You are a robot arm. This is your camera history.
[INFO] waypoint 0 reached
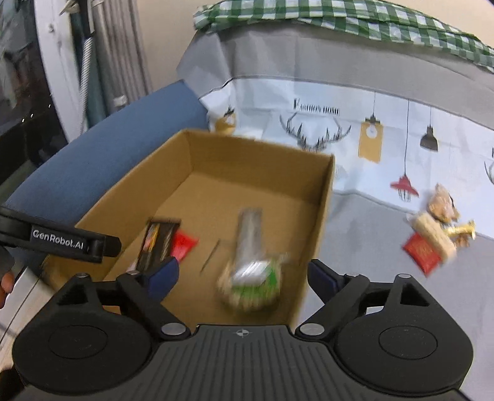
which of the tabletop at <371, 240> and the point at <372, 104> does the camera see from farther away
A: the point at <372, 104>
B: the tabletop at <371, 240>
A: the point at <372, 104>

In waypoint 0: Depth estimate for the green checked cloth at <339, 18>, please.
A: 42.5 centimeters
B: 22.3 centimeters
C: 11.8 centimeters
A: 42.5 centimeters

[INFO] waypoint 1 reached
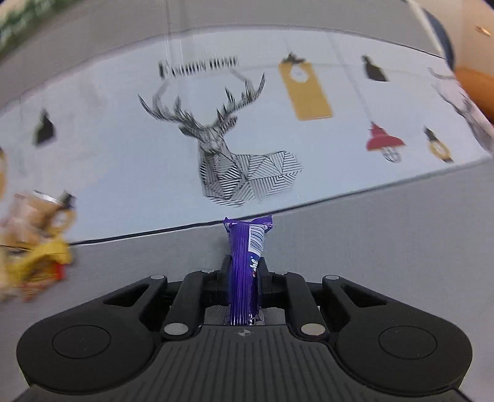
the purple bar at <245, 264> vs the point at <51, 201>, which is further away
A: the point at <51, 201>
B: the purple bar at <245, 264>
A: the point at <51, 201>

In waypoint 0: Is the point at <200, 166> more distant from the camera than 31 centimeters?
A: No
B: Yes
B: Yes

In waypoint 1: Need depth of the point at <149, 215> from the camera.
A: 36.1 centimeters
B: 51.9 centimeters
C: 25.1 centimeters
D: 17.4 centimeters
C: 25.1 centimeters

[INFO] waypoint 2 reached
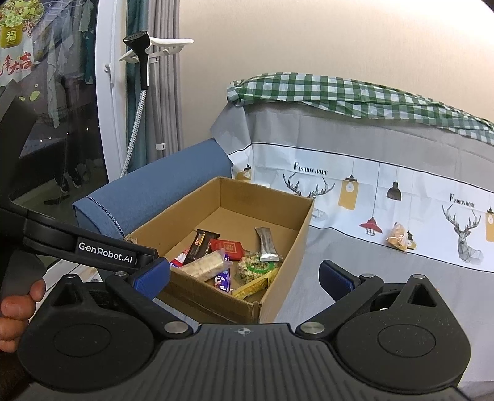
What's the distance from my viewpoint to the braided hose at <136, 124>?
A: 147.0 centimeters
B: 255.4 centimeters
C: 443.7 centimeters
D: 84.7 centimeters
D: 84.7 centimeters

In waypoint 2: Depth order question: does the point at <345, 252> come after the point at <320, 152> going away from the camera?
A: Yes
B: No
B: No

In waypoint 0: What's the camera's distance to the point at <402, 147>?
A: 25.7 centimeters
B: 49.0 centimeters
B: 49.0 centimeters

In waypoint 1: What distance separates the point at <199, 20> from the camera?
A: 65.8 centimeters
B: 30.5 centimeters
B: 30.5 centimeters

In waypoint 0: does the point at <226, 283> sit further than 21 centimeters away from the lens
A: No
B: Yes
B: Yes

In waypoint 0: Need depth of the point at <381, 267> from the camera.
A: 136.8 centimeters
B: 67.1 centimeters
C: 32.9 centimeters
C: 32.9 centimeters

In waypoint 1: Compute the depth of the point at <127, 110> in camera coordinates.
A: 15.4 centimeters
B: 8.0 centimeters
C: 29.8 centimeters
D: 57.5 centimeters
C: 29.8 centimeters

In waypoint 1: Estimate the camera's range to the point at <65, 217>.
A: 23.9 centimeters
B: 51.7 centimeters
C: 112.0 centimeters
A: 23.9 centimeters

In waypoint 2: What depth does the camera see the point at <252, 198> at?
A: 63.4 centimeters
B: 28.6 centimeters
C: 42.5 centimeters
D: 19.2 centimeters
A: 63.4 centimeters

